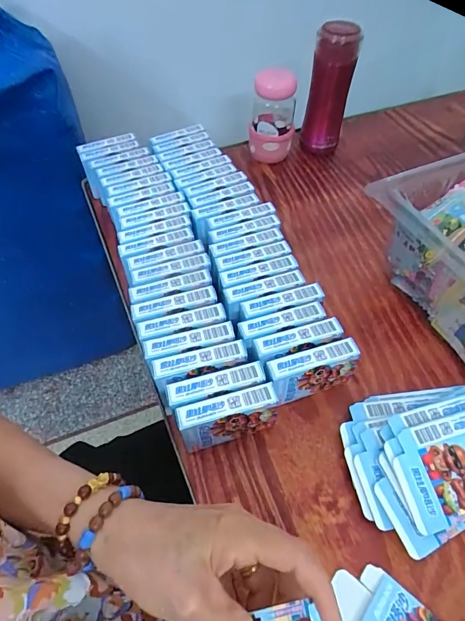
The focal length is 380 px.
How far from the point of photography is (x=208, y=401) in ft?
1.11

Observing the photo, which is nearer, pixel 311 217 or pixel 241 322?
pixel 241 322

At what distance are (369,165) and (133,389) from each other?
2.809ft

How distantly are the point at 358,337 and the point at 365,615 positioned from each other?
10.61 inches

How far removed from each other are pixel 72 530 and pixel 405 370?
1.201ft

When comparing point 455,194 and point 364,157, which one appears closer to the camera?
point 455,194

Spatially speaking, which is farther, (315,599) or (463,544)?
(463,544)

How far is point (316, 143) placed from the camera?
68.0 cm

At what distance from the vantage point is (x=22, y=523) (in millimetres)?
244

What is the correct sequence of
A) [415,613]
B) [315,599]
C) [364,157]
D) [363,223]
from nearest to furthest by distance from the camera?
[315,599] → [415,613] → [363,223] → [364,157]

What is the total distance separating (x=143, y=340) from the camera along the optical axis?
1.245 feet

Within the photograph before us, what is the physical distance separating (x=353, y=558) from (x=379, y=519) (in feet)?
0.13

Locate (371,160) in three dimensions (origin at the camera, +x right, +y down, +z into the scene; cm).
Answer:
(25.8, -27.9, 69.8)

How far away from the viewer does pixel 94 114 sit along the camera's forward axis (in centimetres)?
108.1

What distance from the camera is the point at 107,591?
325 mm

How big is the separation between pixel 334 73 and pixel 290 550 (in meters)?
0.62

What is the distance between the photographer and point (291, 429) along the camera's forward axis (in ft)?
1.27

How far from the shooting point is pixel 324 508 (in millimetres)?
347

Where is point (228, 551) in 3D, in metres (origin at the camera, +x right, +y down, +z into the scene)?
(-0.002, 0.139, 0.218)

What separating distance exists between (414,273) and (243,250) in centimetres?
20.8

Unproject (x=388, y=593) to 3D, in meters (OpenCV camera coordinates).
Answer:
(0.126, 0.229, 0.305)

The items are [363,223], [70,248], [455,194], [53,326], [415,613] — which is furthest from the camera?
[53,326]

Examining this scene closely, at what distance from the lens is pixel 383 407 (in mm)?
393
